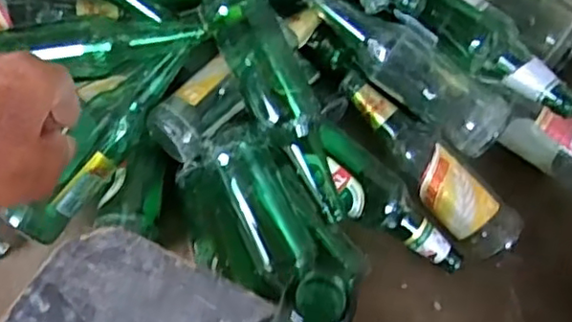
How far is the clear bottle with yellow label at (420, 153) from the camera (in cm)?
73.4
